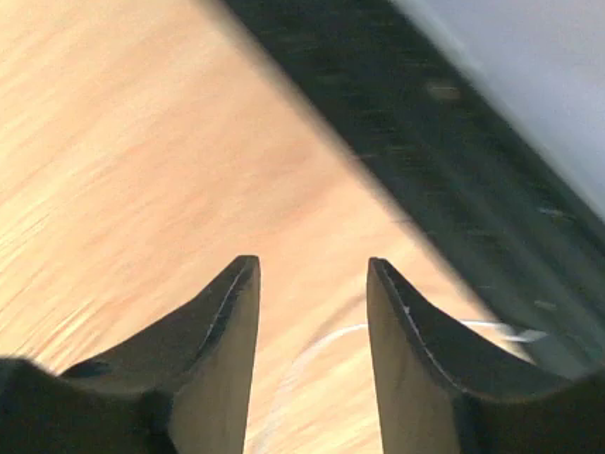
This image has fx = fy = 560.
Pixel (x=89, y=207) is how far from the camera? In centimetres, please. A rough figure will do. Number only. 27
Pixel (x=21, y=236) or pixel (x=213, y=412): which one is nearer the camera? pixel (x=213, y=412)
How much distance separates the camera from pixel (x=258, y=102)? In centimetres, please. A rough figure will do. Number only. 25
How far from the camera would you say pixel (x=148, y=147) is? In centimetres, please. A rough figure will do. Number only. 26
